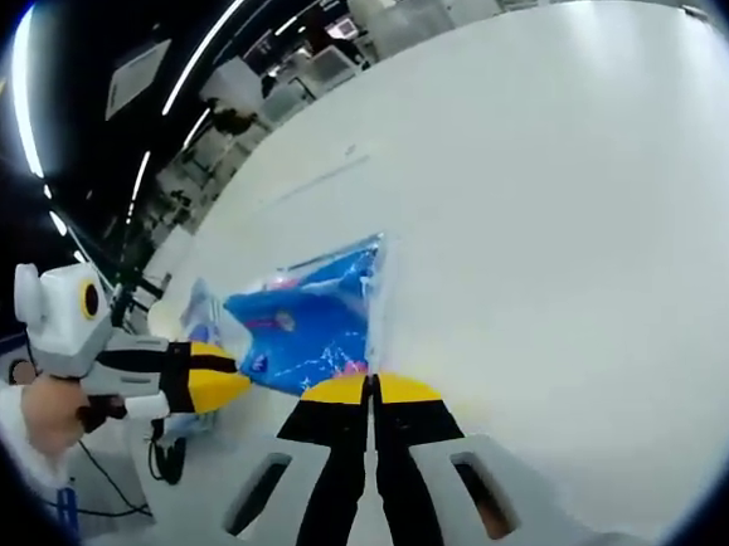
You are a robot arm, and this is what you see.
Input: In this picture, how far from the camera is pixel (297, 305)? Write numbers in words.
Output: Seven inches
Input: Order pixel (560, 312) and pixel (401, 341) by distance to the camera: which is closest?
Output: Pixel (560, 312)
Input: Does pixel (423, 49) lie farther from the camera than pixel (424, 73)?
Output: Yes
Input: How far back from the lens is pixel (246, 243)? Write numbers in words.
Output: Fourteen inches
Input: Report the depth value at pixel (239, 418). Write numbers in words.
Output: Seven inches
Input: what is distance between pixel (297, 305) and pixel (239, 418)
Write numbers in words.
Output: Four inches
